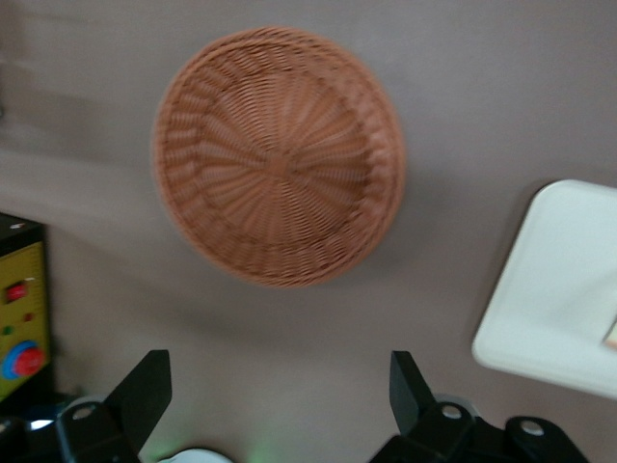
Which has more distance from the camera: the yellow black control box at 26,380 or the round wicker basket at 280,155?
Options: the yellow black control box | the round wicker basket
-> the yellow black control box
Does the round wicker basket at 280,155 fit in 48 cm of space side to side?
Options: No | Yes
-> Yes
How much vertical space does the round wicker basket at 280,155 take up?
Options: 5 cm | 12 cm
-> 5 cm
